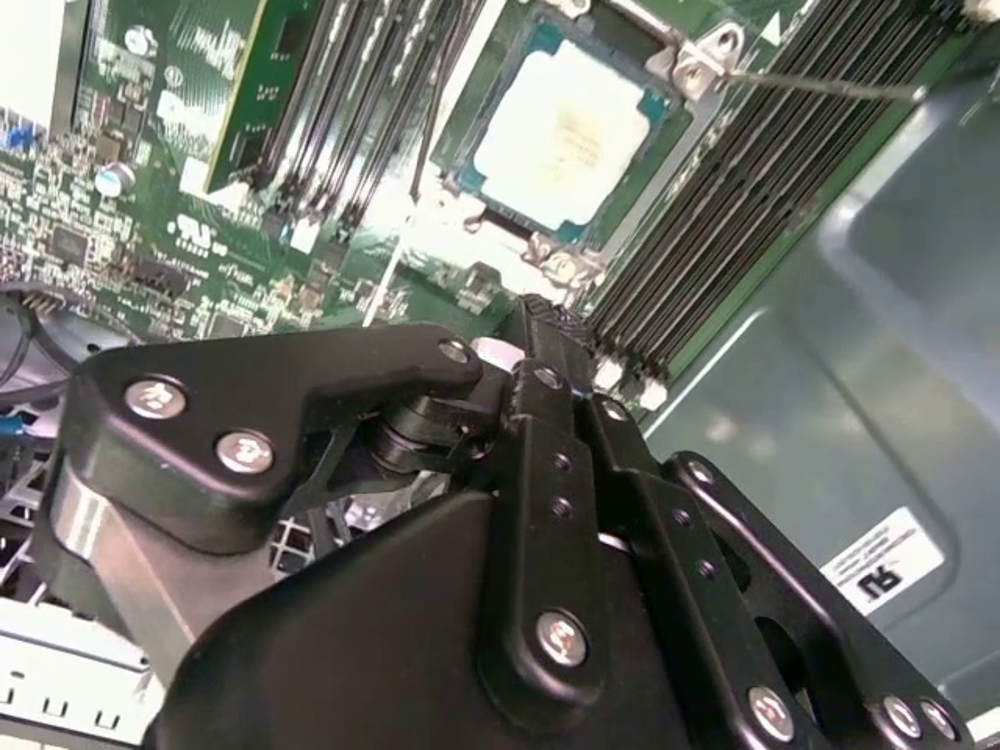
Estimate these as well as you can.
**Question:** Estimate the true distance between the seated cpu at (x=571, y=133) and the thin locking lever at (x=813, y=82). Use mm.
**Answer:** Roughly 73mm

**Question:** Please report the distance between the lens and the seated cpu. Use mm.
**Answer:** Roughly 186mm

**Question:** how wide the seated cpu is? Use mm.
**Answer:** Roughly 54mm

